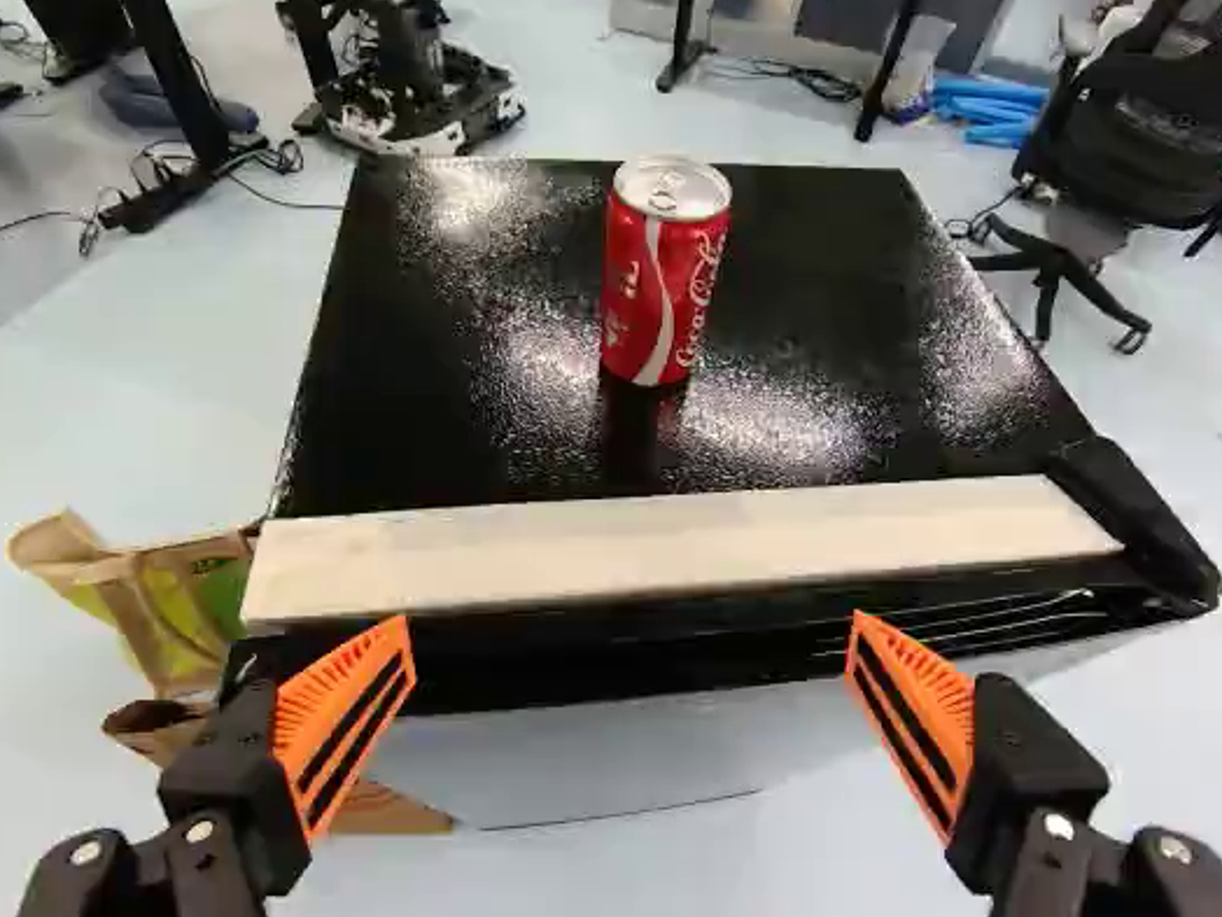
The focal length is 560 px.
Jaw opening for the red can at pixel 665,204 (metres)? Best guess: 0.057 metres.
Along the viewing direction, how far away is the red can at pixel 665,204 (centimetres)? That's 25.1 centimetres.
